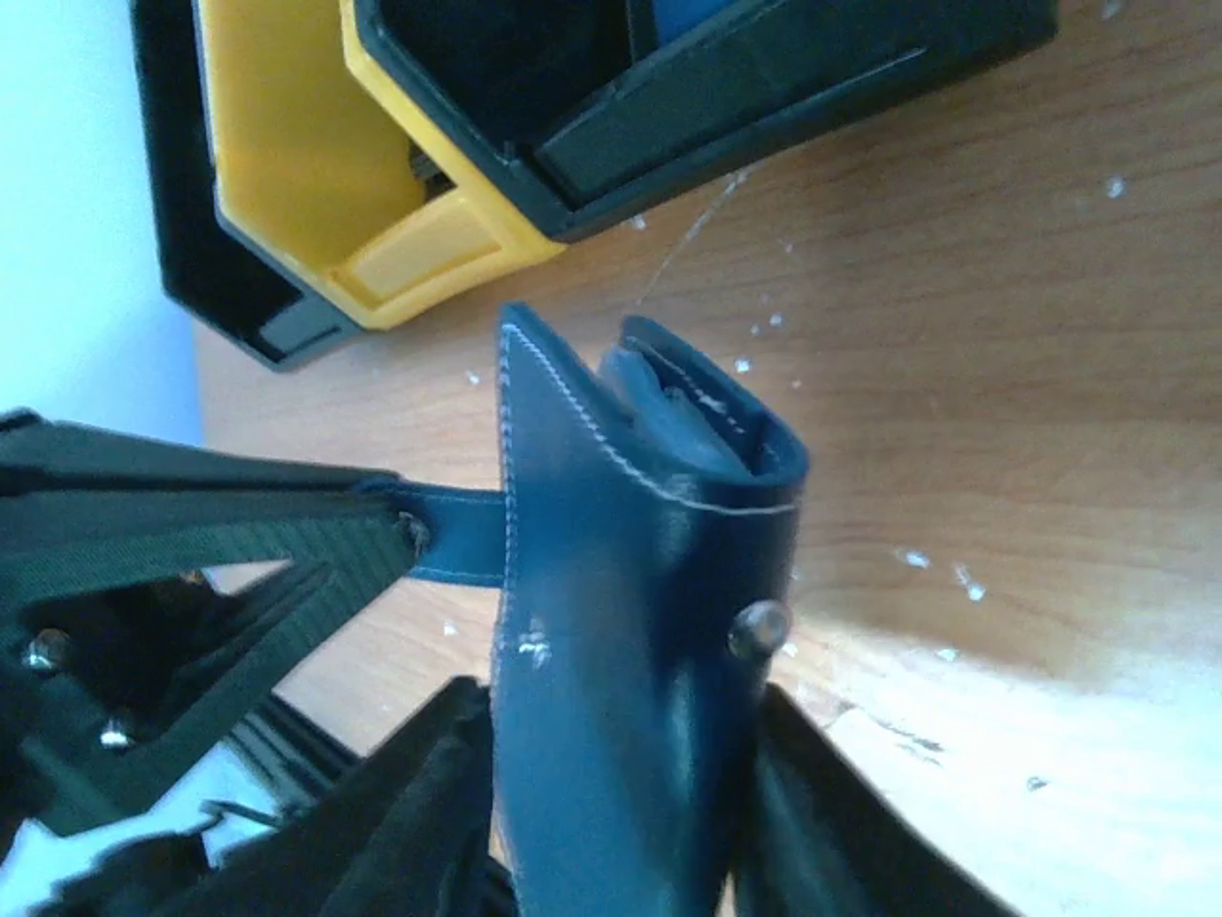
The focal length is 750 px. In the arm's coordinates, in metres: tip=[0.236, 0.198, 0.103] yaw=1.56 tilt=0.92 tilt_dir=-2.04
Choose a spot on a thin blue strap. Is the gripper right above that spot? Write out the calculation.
Thin blue strap: pixel (459, 520)
Going straight down, the gripper lands at: (621, 709)
Offset right in the picture ~ -0.062 m
Offset up in the picture ~ 0.013 m
Picture right, in the arm's axes = (cos(yaw), sin(yaw)) = (cos(1.56), sin(1.56)) = (0.011, 1.000)
Picture up, in the arm's axes = (-sin(yaw), cos(yaw)) = (-1.000, 0.011)
Move = offset right * picture right + offset up * picture up = -0.062 * (0.011, 1.000) + 0.013 * (-1.000, 0.011) = (-0.014, -0.062) m
Goal = tip + move = (0.236, 0.198) + (-0.014, -0.062) = (0.222, 0.136) m
Distance to move = sqrt((-0.014)**2 + (-0.062)**2) = 0.064 m
Lined up (within 0.02 m)? 0.064 >= 0.02, so no
